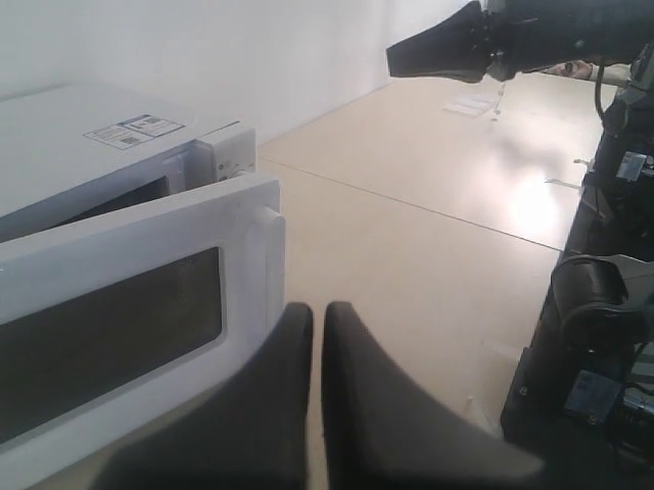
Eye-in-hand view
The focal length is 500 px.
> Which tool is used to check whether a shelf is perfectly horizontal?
A spirit level
> camera to the spot seen at (593, 306) longer than camera to the spot at pixel (528, 259)? Write 1 for yes and 0 for no.
0
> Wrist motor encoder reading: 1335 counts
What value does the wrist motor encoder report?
1335 counts
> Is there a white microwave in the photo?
Yes, on the left
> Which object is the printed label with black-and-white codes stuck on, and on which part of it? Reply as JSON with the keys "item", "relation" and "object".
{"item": "printed label", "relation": "on top of", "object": "white microwave"}
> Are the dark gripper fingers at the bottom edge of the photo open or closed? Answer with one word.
Closed
> Which one is closer to the lens, the spot at pixel (57, 321) or the spot at pixel (179, 172), in this image?
the spot at pixel (57, 321)
